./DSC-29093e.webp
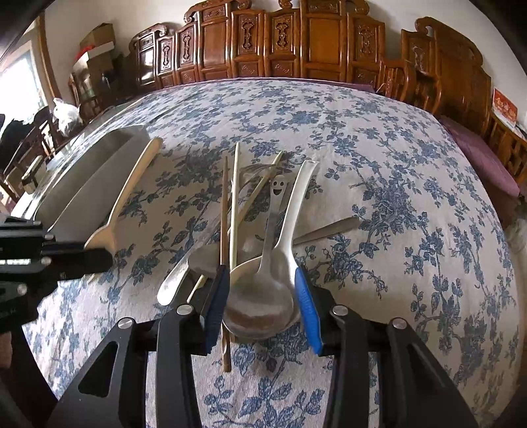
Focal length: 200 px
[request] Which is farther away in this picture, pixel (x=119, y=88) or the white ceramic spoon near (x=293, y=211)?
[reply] pixel (x=119, y=88)
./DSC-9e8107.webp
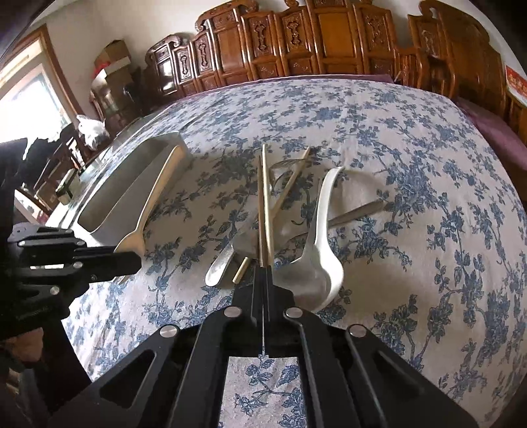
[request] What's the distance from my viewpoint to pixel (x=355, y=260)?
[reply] 148 mm
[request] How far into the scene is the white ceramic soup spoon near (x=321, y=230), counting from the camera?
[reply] 163 mm
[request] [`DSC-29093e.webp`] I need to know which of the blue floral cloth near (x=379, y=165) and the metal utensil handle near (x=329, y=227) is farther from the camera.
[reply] the blue floral cloth
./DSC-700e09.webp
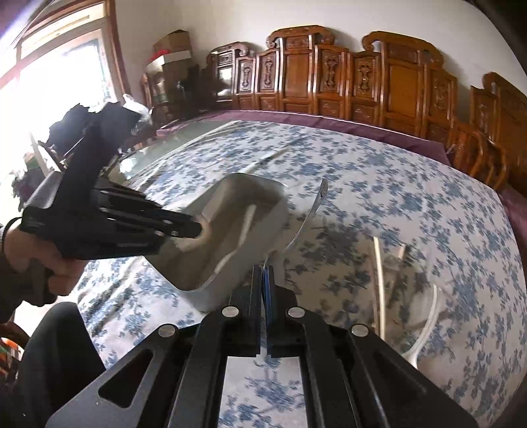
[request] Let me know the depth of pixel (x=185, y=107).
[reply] 1555 mm
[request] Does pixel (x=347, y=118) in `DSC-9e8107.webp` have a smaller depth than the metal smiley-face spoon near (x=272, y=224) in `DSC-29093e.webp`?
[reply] no
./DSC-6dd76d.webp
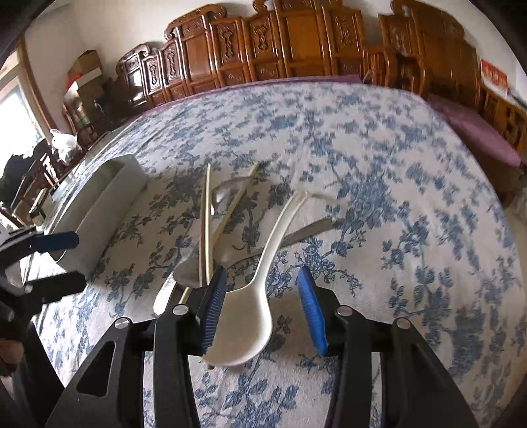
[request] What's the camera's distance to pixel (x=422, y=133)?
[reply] 240 mm
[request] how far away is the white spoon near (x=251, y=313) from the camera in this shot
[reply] 130 mm
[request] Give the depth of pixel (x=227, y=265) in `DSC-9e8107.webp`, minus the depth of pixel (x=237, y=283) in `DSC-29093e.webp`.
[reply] 38 mm
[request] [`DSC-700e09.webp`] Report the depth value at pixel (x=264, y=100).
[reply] 1341 mm
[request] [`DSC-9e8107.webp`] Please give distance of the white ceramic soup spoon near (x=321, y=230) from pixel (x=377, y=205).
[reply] 67 mm
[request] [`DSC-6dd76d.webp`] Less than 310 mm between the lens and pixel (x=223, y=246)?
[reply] yes
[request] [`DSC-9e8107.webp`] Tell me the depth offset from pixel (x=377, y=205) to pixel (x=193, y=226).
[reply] 43 mm
